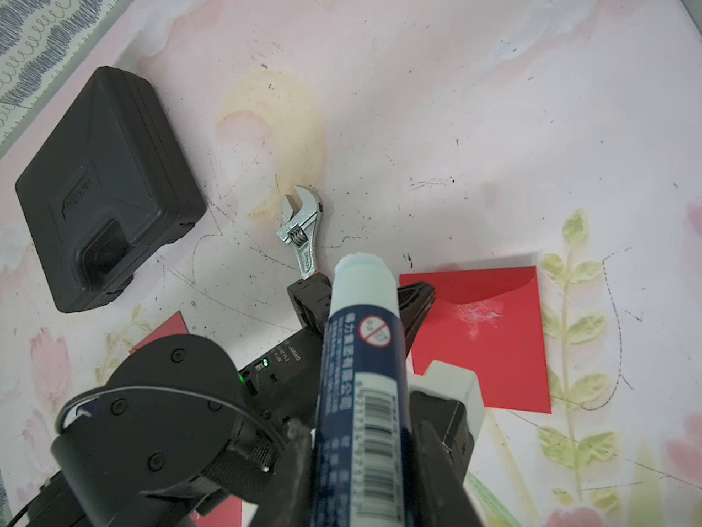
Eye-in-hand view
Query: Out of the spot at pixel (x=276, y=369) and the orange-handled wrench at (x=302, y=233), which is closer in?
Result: the spot at pixel (x=276, y=369)
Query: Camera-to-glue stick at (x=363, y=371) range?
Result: 9.3 cm
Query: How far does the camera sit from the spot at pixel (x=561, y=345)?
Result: 29.0 cm
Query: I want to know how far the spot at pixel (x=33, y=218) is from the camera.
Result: 47.4 cm
